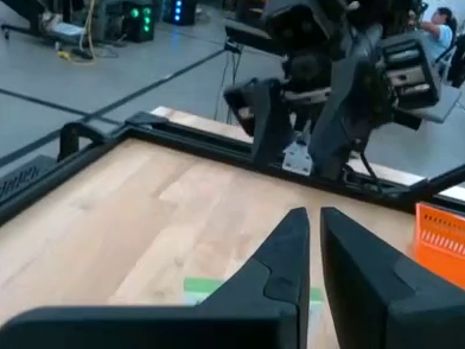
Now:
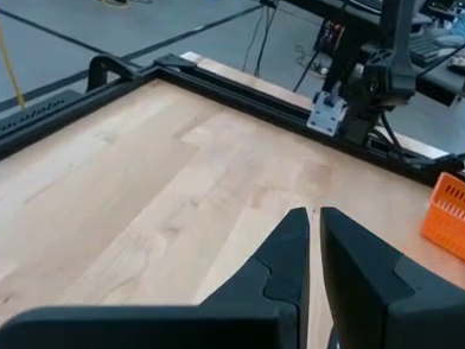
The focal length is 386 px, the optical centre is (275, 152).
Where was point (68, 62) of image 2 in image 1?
[37, 123]
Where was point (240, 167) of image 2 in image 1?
[221, 219]
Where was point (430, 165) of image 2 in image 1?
[406, 193]
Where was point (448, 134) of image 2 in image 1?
[423, 153]
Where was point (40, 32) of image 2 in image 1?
[7, 97]
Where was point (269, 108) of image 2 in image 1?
[244, 155]
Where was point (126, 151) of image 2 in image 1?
[104, 217]
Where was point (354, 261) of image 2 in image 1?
on the gripper
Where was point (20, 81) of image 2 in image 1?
out of view
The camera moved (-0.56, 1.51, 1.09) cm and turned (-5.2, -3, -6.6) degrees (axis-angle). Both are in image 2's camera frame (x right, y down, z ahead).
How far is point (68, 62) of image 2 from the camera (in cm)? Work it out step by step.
Match in image 1: (37, 123)
Lens distortion: small
Corrected for the turn = (37, 123) rotated by (5.2, 3, 6.6) degrees = (68, 63)
Shift in y = 63 - 62 = 1 px, too small to triangulate
Depth by eye ≈ 246.2 cm
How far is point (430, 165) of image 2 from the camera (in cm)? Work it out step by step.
Match in image 1: (406, 193)
Lens distortion: small
Corrected for the turn = (406, 193) rotated by (5.2, 3, 6.6) degrees = (424, 174)
Shift in y = 174 - 165 = 9 px, too small to triangulate
Depth by eye ≈ 63.1 cm
